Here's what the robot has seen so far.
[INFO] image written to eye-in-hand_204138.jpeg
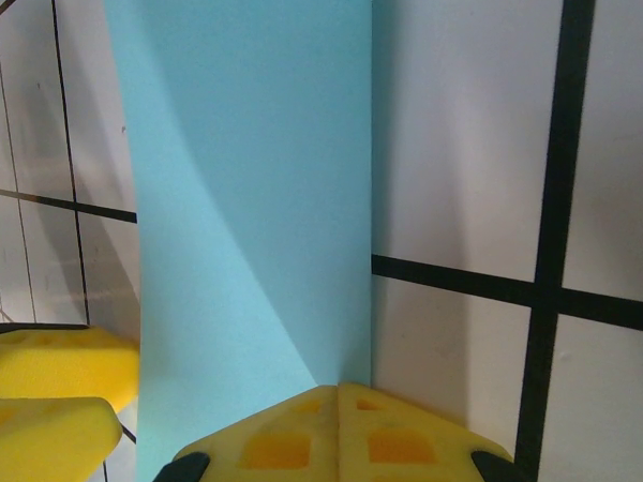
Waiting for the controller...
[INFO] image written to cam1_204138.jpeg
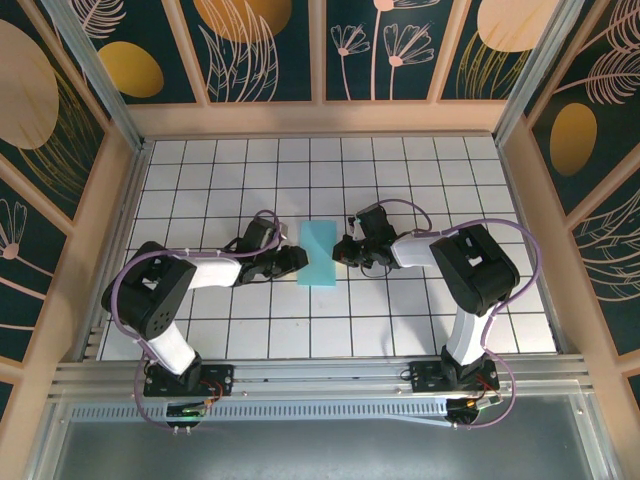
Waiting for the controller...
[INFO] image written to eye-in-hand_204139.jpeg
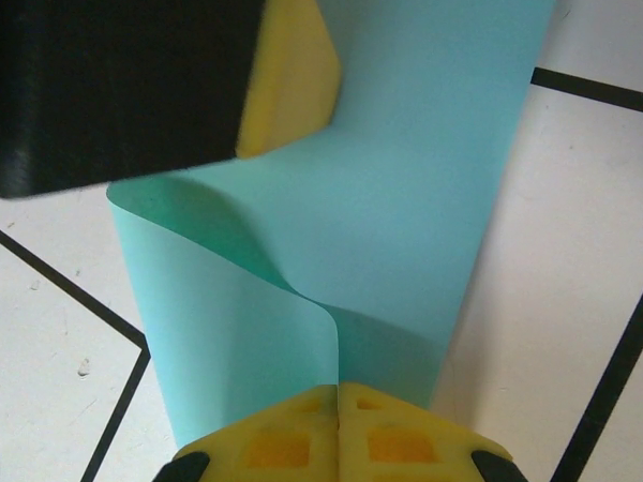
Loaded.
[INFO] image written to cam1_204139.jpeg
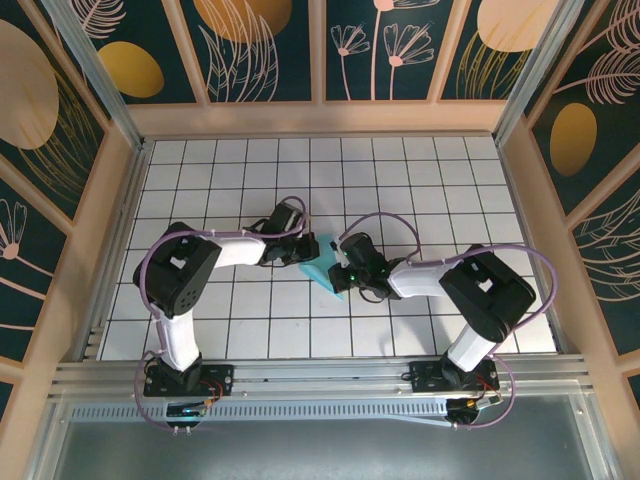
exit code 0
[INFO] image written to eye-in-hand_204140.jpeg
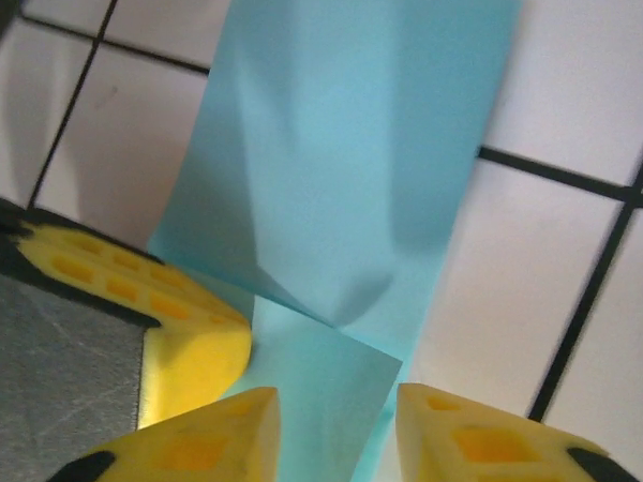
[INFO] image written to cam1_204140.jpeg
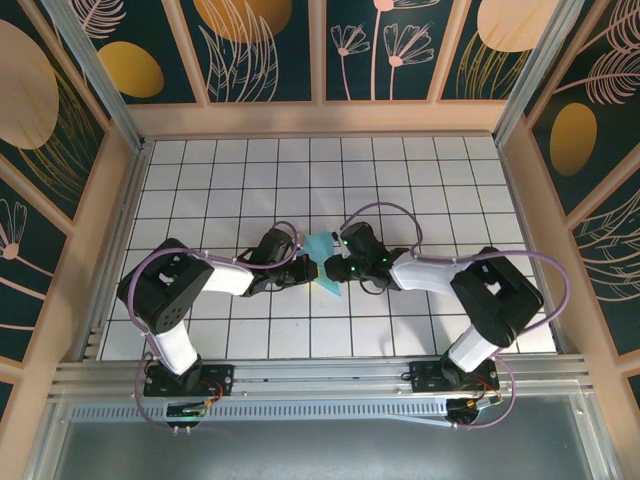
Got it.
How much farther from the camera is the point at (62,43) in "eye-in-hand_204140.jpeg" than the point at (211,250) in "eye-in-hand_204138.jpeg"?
6.5 cm
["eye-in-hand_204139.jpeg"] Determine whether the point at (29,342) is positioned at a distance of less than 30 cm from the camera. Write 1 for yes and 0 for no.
1
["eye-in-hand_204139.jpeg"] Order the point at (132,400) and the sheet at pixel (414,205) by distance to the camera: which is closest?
The sheet at pixel (414,205)
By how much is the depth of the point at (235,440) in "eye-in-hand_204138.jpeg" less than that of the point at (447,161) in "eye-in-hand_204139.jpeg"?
2.9 cm
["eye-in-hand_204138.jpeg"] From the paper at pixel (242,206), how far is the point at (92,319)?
Approximately 13.6 cm
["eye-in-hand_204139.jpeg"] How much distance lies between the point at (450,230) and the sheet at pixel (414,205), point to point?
Approximately 1.0 cm
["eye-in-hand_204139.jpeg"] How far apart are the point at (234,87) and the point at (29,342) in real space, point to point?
Approximately 11.7 cm
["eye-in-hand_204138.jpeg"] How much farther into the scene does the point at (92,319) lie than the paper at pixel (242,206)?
Approximately 9.2 cm
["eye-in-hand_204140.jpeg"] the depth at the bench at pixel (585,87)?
Approximately 10.8 cm
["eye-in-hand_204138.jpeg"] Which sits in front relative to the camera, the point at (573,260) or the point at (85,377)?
The point at (573,260)
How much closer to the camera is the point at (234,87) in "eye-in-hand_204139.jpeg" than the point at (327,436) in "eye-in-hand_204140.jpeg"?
4.8 cm
